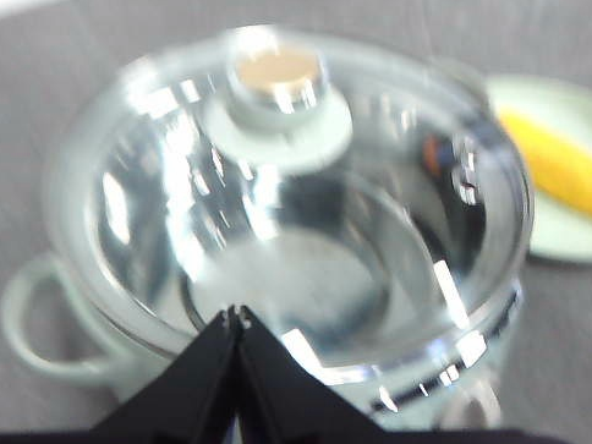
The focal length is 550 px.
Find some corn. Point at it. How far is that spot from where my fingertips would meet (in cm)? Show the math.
Where the fingertips would meet: pixel (235, 324), depth ≈ 13.3 cm
Corn: pixel (577, 177), depth ≈ 42.3 cm
Forward = object depth - fingertip depth = 42.3 - 13.3 = 29.0 cm
Right of the fingertips ≈ 25.9 cm
Down from the fingertips ≈ -5.3 cm
Straight-line distance = √(forward² + right² + down²) = √(29.0² + 25.9² + (-5.3)²) = 39.2 cm
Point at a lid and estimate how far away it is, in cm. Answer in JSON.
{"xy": [404, 214], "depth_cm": 36.7}
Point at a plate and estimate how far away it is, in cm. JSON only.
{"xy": [575, 113], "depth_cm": 51.0}
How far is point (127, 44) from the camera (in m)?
0.665
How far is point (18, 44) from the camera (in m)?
0.681
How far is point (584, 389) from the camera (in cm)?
34.7
